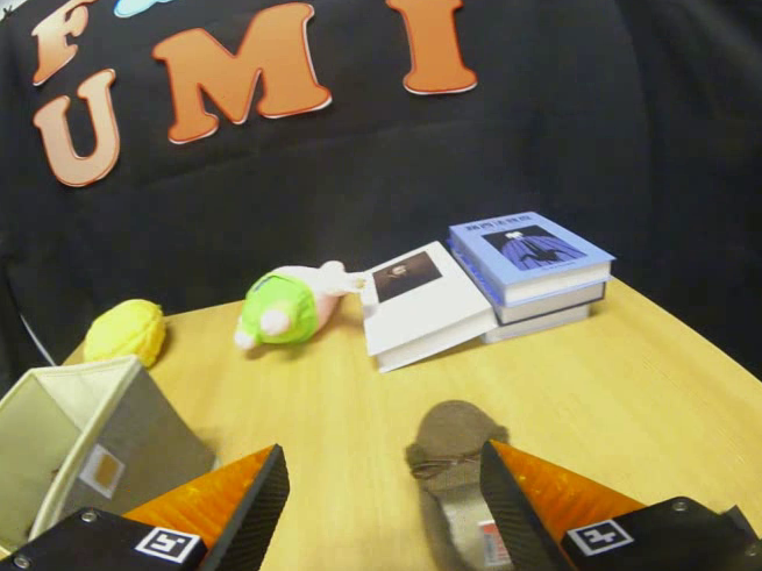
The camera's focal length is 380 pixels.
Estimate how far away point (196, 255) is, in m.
0.818
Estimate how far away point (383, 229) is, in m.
0.832
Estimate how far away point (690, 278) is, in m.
0.775
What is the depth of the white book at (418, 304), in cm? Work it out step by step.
True size ≈ 16.3 cm
Edge pixels: (364, 328), (471, 282)
Size in pixels = sqrt((471 - 364)^2 + (328 - 282)^2) = 116 px
Depth = focal length * true size / size in pixels = 380 * 16.3 / 116 = 53.4 cm
